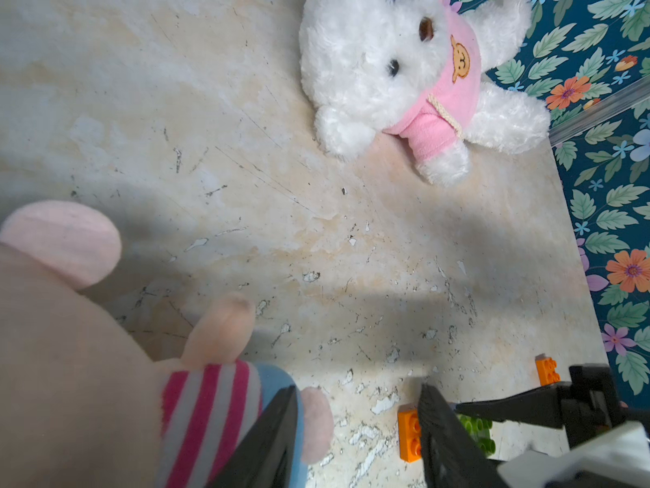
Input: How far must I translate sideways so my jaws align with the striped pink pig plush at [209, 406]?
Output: left 59 mm
